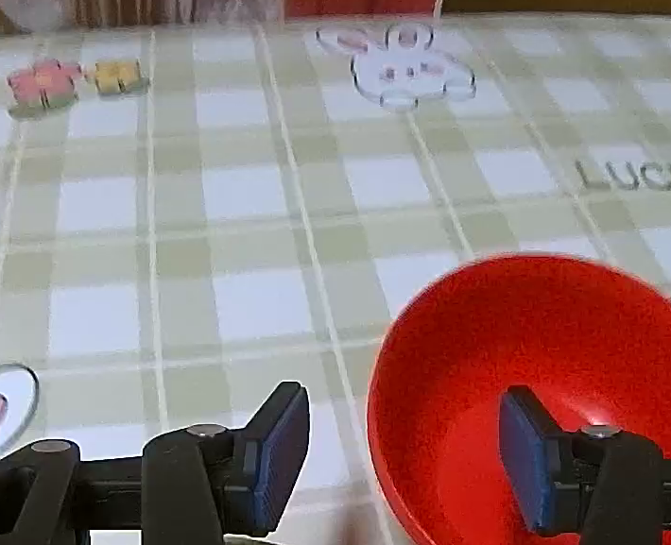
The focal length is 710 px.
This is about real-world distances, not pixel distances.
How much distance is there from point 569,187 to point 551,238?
0.042 m

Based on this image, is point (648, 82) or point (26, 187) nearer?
point (26, 187)

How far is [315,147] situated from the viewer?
33.9cm

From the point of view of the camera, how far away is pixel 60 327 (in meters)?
0.258

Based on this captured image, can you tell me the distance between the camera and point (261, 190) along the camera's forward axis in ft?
1.034

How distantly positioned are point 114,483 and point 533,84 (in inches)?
14.54

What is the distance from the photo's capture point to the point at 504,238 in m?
0.313

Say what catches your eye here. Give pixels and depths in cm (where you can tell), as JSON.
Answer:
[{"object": "red bowl", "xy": [546, 350]}, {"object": "checked counter", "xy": [225, 180], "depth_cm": 31.6}]

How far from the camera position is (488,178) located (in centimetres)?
34.0

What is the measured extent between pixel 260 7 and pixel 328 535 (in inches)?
13.76

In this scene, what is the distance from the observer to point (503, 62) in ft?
1.351

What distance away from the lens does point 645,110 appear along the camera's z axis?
1.311ft

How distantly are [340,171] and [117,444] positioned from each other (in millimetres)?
164

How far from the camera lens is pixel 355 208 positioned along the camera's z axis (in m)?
0.315

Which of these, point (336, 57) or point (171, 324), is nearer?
point (171, 324)

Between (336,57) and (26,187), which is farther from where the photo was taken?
(336,57)

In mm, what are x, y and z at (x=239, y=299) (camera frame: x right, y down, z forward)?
(-37, 11, 274)

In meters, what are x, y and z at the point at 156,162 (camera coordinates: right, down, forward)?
(-0.083, -0.049, 0.319)
